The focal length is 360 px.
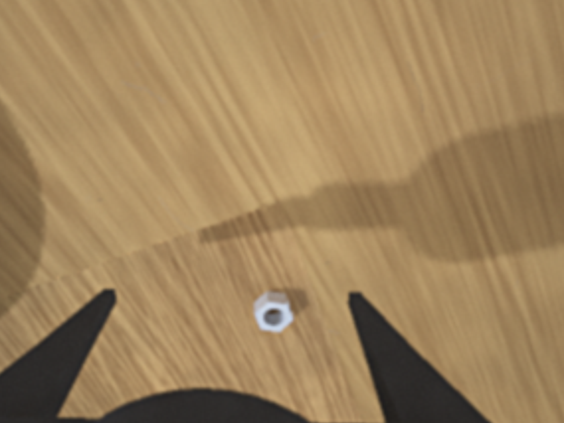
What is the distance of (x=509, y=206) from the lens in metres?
0.172

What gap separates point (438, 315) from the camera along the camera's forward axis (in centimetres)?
19.5

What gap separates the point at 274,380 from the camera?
0.202 metres

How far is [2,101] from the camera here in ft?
0.422

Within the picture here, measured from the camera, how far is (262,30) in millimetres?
130

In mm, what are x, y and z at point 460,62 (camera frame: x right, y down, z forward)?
(67, -58, 143)

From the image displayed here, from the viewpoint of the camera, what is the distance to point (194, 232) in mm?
160

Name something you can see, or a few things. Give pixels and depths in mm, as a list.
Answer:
- nut (276,317): 181 mm

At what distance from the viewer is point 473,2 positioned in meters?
0.135

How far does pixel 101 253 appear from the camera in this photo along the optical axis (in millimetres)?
160
